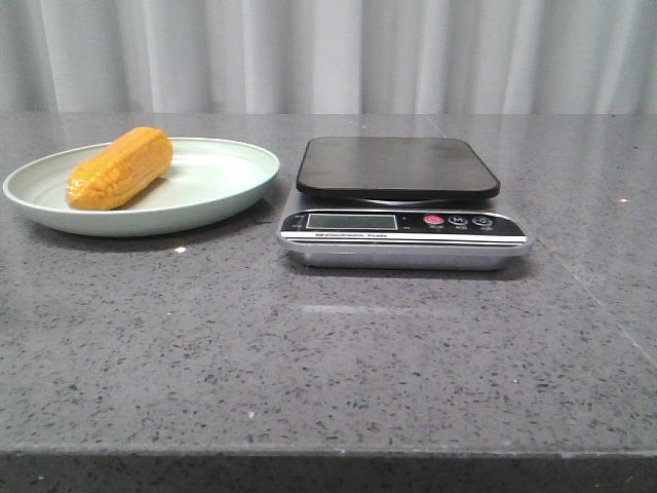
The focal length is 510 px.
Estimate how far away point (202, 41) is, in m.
0.794
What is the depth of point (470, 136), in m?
0.843
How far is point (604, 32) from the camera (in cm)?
74.7
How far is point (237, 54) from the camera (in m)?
0.788
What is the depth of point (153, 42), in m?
0.728
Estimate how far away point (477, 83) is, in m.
0.815
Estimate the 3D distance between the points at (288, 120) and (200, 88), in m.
0.147
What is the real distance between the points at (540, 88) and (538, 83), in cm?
0.9
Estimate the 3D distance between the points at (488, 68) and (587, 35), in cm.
15.3
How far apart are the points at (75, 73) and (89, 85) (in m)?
0.025
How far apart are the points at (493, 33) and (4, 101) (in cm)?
76.3
